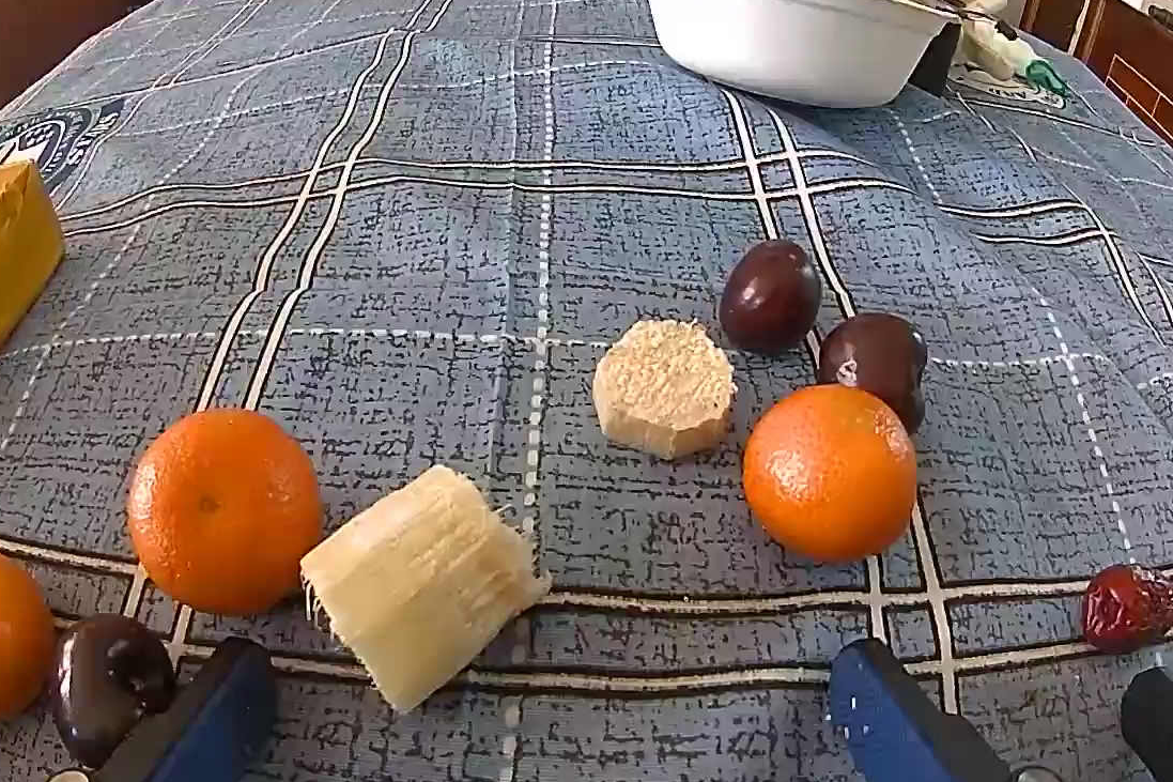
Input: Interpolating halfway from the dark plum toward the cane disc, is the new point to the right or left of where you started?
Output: right
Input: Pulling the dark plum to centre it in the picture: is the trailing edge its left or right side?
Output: left
